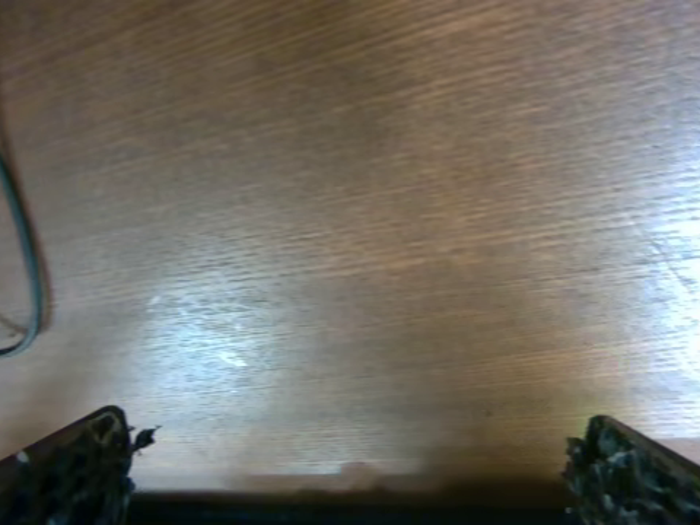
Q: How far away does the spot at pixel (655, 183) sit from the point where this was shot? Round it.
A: 6 inches
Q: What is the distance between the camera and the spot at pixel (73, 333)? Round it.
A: 10 inches
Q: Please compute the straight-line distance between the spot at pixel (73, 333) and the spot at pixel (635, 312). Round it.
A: 11 inches
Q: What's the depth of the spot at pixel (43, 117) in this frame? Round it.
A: 8 inches
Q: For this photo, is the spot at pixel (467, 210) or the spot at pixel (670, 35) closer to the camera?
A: the spot at pixel (670, 35)
